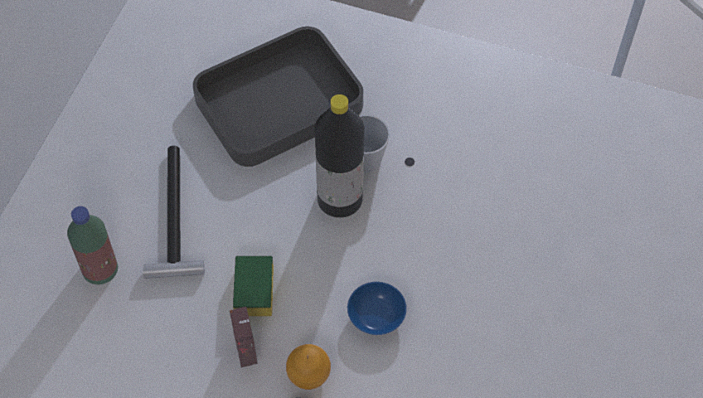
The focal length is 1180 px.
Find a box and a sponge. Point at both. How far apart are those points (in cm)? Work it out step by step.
Box: at (243, 337), depth: about 201.7 cm
Sponge: at (254, 284), depth: about 212.5 cm
Offset across the image: about 8.2 cm
Depth offset = 212.5 - 201.7 = 10.8 cm
Total distance = sqrt(offset across the image^2 + depth offset^2) = sqrt(8.2^2 + 10.8^2) = 13.6 cm
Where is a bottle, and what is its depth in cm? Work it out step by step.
Position in the image: (339, 159)
Edge pixels: (316, 156), (363, 156)
Span in pixels = 363 - 316 = 47 px
Physical span: about 8.4 cm
Distance = focal length * physical span / span in pixels = 1180 * 8.4 / 47 = 210.9 cm
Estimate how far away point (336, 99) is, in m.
2.01
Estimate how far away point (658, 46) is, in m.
3.32
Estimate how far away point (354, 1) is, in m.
3.41
